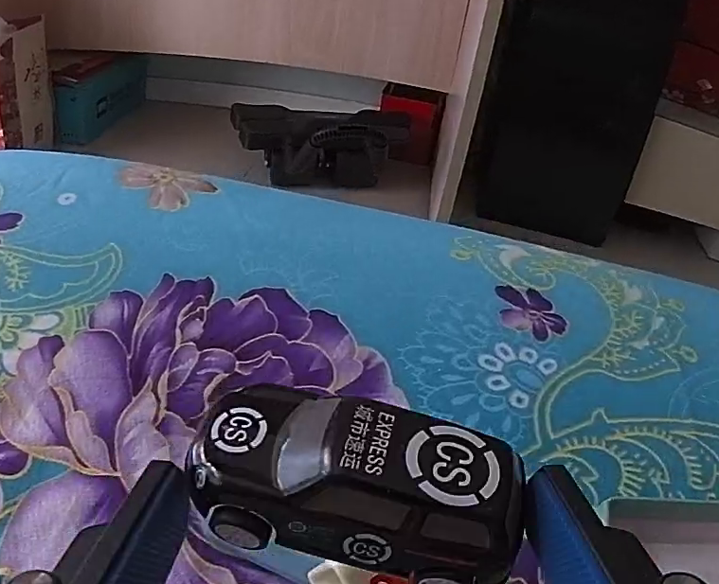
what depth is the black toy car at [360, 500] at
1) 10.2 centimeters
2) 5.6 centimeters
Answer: 1
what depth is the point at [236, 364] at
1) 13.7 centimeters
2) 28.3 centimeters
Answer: 2
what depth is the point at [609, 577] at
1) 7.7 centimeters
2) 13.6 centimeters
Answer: 1
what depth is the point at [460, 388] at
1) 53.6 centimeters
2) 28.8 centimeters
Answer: 2
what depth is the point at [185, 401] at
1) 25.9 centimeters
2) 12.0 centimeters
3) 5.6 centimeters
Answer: 1
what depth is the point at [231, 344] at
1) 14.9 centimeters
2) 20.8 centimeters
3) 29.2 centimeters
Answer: 3
